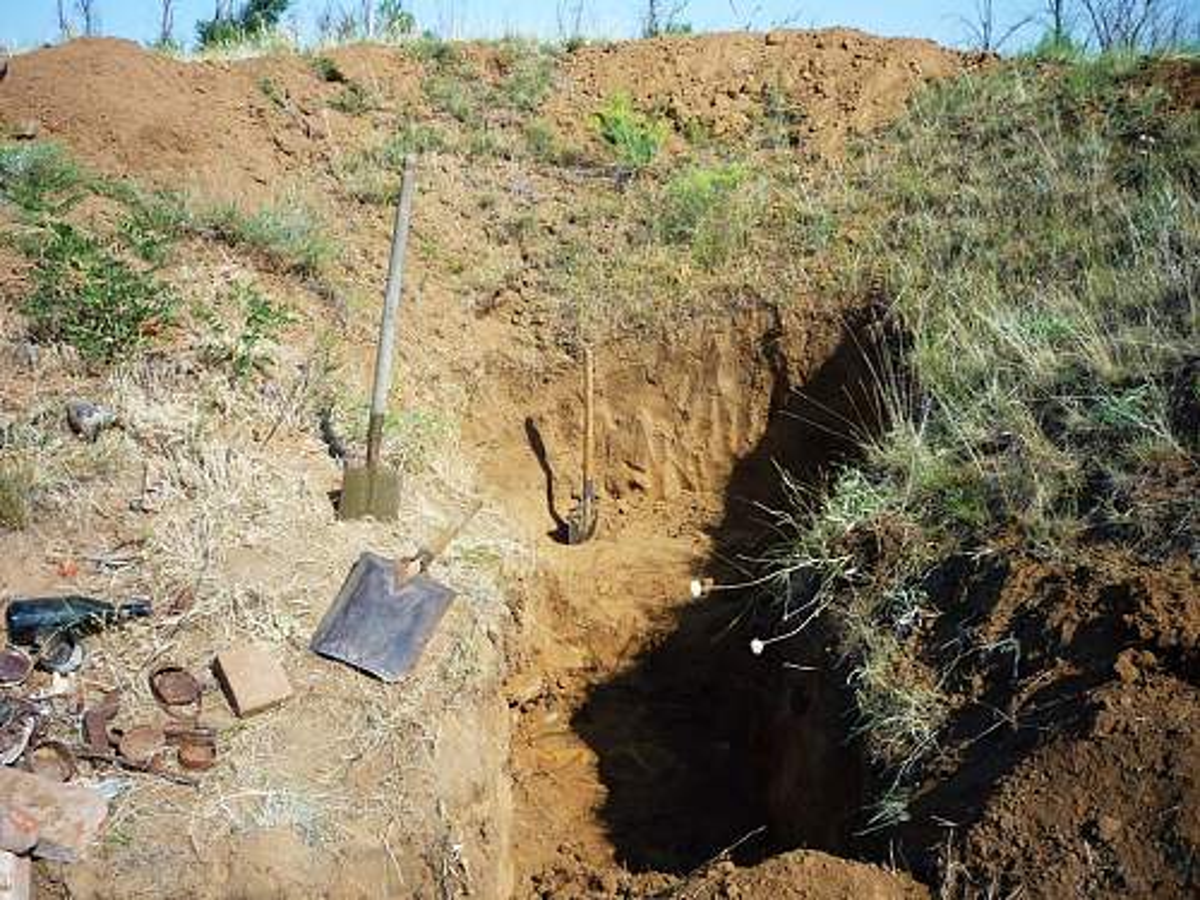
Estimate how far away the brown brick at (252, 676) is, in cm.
429.7
